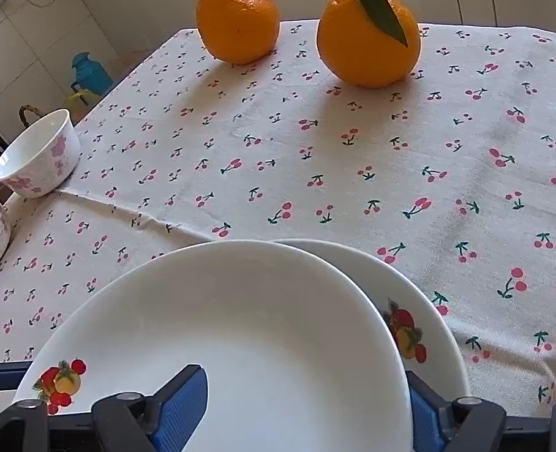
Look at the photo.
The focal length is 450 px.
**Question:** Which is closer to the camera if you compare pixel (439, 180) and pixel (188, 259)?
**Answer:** Pixel (188, 259).

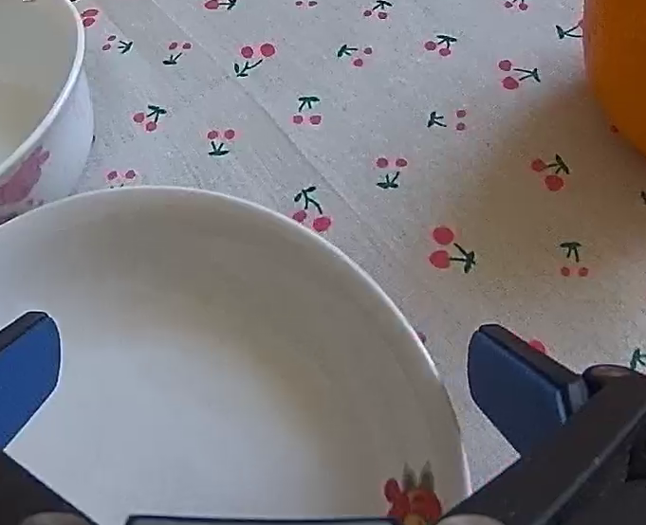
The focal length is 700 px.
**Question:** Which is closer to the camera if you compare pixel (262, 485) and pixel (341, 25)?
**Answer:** Pixel (262, 485).

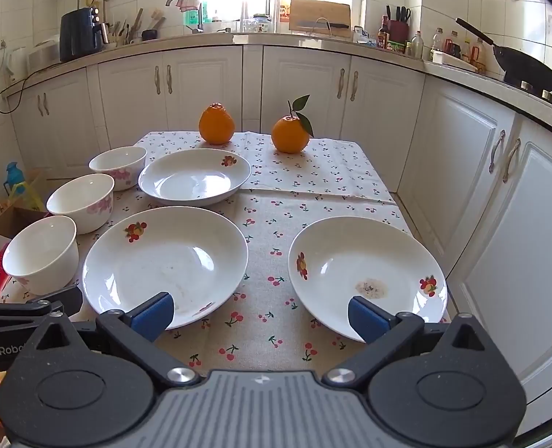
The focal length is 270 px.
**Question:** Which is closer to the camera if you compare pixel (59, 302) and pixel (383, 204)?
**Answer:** Pixel (59, 302).

